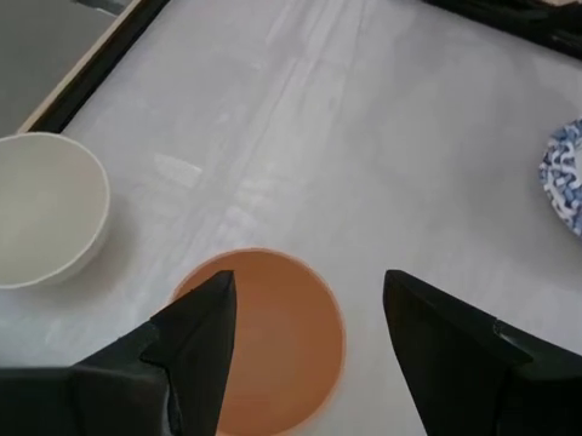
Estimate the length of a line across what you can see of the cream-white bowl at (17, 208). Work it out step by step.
Physical span ≈ 14.3 cm
Opposite edges: (17, 133), (17, 287)
Span in pixels = 287 - 133 = 154 px
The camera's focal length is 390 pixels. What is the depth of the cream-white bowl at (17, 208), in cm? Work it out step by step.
Depth = focal length · physical span / span in pixels = 390 · 14.3 / 154 = 36.2 cm
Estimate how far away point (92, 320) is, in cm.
37.4
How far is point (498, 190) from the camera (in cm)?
48.9
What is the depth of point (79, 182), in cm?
38.9
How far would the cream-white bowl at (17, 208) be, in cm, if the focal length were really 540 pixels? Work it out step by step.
Depth = focal length · physical span / span in pixels = 540 · 14.3 / 154 = 50.1 cm
